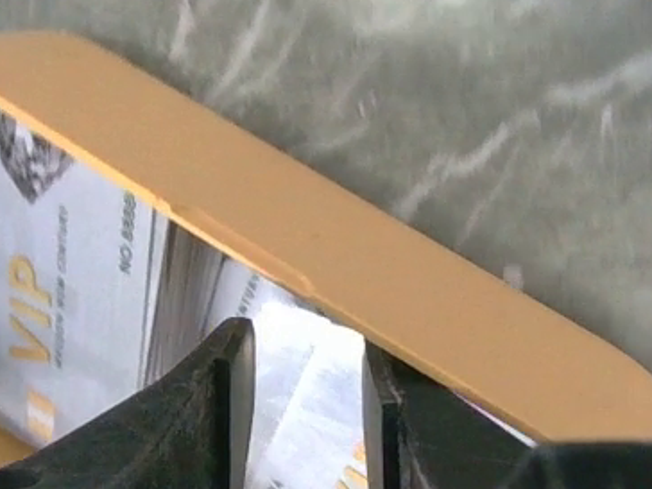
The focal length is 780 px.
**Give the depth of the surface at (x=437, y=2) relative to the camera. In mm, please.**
134 mm

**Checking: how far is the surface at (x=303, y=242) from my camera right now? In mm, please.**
124 mm

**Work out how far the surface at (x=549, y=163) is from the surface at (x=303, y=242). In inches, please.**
1.8 in

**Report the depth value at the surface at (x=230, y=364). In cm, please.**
13.1 cm

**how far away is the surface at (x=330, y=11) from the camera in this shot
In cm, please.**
14.3 cm

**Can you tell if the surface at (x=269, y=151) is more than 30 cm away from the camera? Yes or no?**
no

